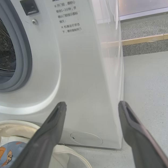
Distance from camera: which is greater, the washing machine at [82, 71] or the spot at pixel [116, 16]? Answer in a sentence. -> Comparing the spot at pixel [116, 16] and the washing machine at [82, 71], the more distant object is the spot at pixel [116, 16].
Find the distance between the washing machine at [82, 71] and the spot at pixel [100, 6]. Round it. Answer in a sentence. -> Taking depth into account, the washing machine at [82, 71] and the spot at pixel [100, 6] are 10 centimeters apart.
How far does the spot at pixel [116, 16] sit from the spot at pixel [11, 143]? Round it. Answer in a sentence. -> Measured point to point, the spot at pixel [11, 143] and the spot at pixel [116, 16] are 51 centimeters apart.
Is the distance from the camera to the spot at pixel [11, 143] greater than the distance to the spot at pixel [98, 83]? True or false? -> true
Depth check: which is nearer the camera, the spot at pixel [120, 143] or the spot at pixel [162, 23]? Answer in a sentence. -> Comparing how far the spot at pixel [120, 143] and the spot at pixel [162, 23] are from the camera, the nearer is the spot at pixel [120, 143].
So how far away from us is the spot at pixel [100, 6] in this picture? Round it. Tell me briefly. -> The depth of the spot at pixel [100, 6] is 19 centimeters.
